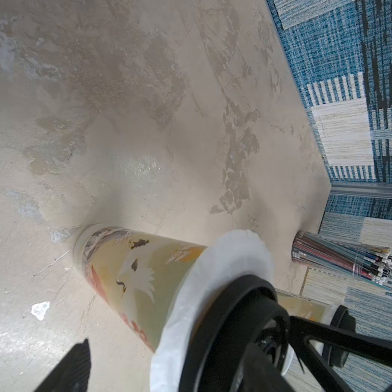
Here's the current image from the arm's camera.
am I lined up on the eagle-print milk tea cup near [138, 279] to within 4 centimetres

Yes

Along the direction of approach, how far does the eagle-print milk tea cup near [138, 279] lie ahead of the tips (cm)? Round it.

6 centimetres

